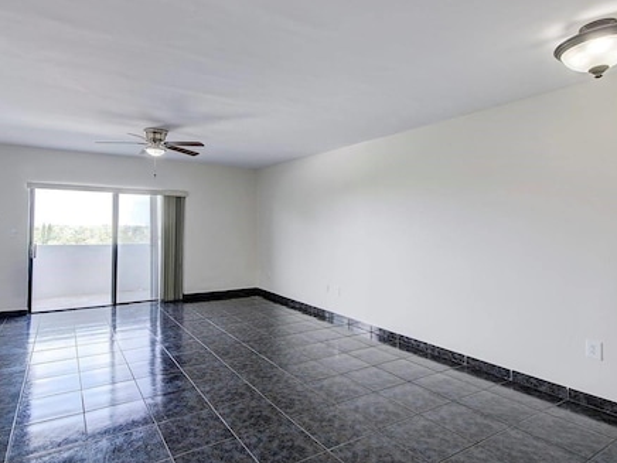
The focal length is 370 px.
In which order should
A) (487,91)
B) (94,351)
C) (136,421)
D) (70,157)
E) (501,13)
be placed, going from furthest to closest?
(70,157) > (94,351) > (487,91) > (136,421) > (501,13)

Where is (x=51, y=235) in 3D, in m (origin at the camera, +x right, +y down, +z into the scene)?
(-4.04, 0.07, 5.38)

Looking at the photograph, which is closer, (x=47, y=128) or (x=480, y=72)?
(x=480, y=72)

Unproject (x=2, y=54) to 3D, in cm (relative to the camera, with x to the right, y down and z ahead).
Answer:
(-206, -119, 222)

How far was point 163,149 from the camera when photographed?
13.6 feet

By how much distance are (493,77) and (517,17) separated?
0.85 meters

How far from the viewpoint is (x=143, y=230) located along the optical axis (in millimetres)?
6179

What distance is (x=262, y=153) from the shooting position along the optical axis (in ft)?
18.5

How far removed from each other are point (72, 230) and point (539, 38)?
6.22m

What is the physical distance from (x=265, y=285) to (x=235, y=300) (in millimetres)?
674

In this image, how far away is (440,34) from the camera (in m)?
2.23

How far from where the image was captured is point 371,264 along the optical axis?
15.9 feet

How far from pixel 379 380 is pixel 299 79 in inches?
106

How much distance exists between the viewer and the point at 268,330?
4.84 m

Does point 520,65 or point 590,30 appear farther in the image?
point 520,65

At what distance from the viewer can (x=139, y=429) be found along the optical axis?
2.43 m

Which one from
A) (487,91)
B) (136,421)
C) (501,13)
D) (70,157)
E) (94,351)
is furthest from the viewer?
(70,157)

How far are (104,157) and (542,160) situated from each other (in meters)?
5.68

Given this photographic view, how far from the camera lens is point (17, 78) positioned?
2603 mm

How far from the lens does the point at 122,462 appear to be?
2.10 m

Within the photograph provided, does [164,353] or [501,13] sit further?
[164,353]

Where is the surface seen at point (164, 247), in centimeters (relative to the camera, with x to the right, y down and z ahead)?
(-252, 27, 617)

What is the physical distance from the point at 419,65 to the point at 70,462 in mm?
3371
